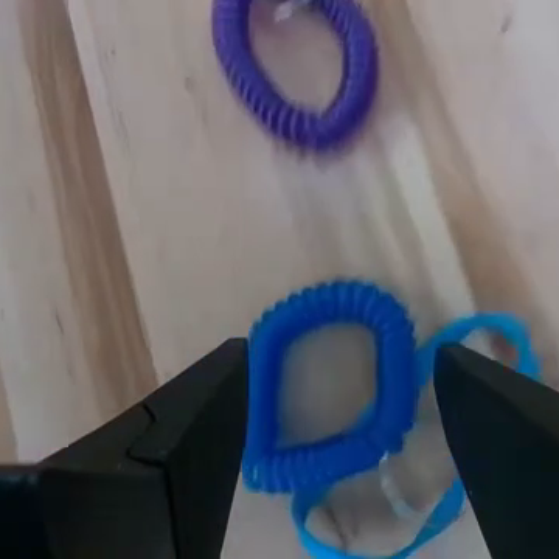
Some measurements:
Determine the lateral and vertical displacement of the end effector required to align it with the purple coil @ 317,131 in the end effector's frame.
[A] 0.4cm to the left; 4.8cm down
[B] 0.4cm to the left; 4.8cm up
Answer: B
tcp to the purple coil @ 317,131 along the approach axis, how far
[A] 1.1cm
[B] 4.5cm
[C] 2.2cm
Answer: B
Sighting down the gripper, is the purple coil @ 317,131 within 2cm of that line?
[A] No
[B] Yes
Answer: A
